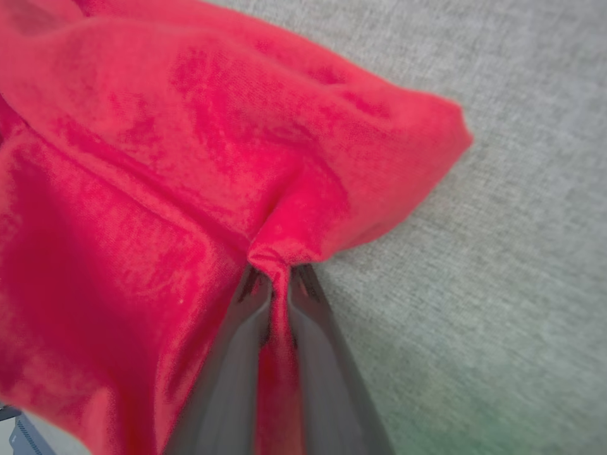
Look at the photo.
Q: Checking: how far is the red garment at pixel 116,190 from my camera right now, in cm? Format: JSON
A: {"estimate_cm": 11.2}
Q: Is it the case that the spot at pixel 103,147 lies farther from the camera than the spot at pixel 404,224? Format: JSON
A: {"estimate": true}
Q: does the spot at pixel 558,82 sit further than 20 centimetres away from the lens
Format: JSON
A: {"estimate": false}
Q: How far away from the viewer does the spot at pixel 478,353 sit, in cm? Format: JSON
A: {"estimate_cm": 8.4}
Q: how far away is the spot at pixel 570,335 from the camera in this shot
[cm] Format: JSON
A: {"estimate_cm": 7.9}
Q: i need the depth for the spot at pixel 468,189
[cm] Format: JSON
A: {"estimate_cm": 8.4}
